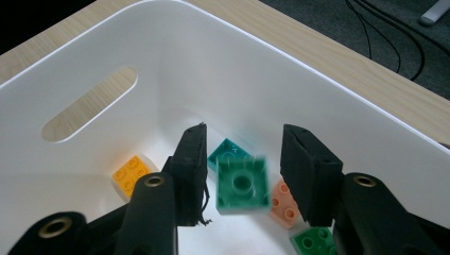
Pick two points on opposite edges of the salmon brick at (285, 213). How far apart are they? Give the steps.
Physical size ≈ 3.5 cm
Edges: (273, 190), (292, 226)
Size in the image = √((292 − 273)² + (226 − 190)²) = 41 px
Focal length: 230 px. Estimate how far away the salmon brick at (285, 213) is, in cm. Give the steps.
Depth = focal length × physical size / size in the image = 230 × 3.5 / 41 = 19.6 cm
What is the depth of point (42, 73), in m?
0.140
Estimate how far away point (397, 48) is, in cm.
120.2
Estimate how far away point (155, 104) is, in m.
0.238
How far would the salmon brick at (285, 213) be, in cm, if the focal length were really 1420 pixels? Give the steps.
Depth = focal length × physical size / size in the image = 1420 × 3.5 / 41 = 121.2 cm
